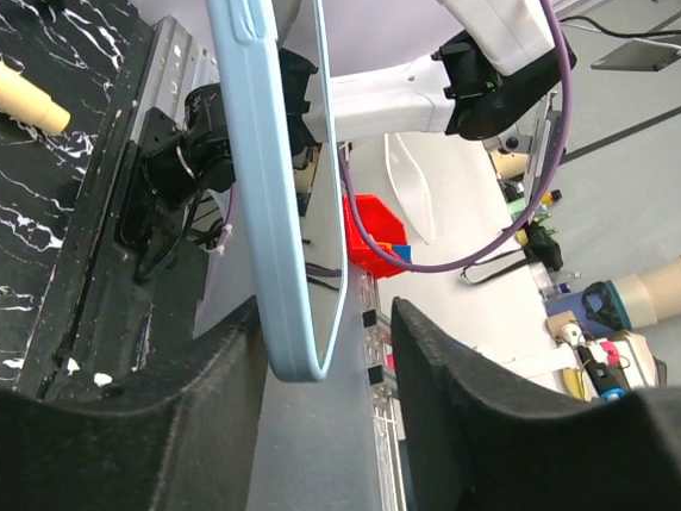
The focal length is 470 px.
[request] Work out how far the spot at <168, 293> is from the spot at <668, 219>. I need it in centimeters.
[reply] Around 263.3 centimeters.
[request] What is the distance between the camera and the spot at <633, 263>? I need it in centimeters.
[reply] Around 233.4 centimeters.
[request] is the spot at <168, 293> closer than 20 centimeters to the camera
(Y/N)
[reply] N.
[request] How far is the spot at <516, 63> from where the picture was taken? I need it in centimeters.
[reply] Around 40.4 centimeters.
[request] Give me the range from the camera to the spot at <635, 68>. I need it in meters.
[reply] Around 0.601 meters.
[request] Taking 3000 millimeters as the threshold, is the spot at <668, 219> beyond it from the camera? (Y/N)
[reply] N.
